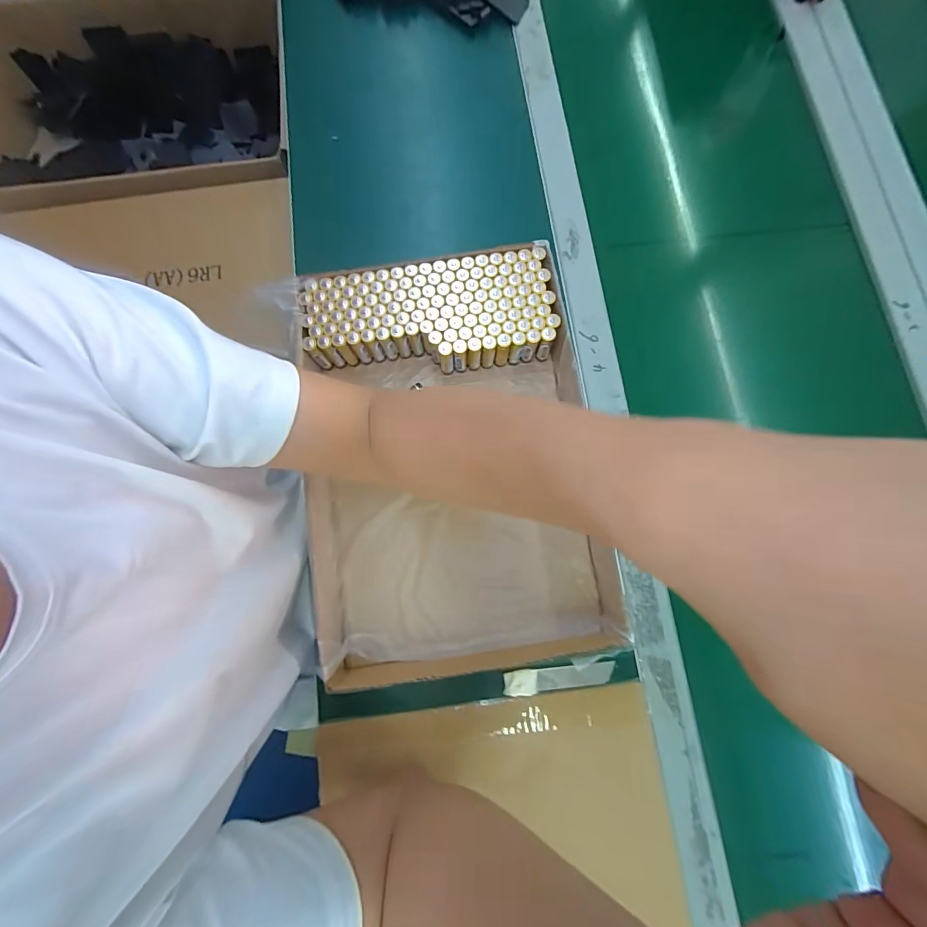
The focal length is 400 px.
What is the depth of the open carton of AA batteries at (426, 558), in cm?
38.3
